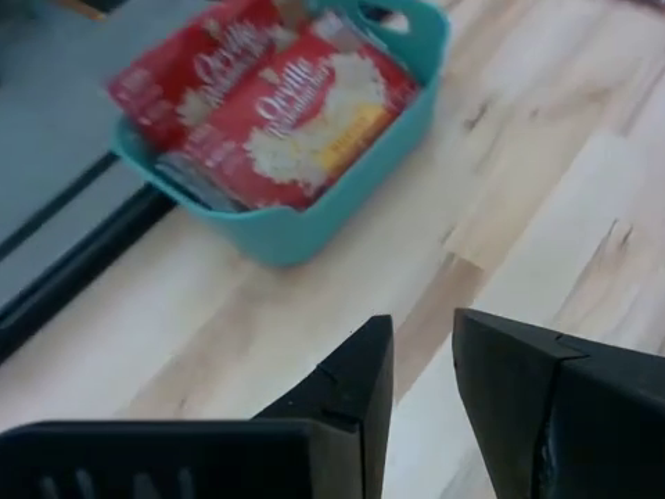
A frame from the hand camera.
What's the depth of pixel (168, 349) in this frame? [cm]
~29.2 cm
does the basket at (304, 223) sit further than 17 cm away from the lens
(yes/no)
Yes
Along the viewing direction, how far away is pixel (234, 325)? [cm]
~29.1 cm
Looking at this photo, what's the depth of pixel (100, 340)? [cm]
~30.7 cm
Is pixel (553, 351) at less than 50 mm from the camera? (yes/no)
No
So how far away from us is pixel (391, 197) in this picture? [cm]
~31.8 cm
